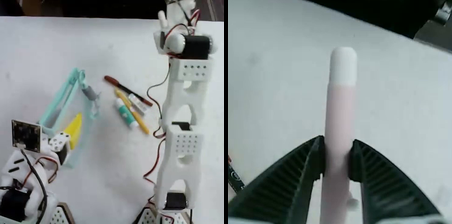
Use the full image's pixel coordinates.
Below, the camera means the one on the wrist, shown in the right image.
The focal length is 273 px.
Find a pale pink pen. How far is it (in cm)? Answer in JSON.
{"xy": [341, 94], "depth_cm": 12.3}
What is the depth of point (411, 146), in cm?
32.6
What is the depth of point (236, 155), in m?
0.283
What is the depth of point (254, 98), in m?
0.305
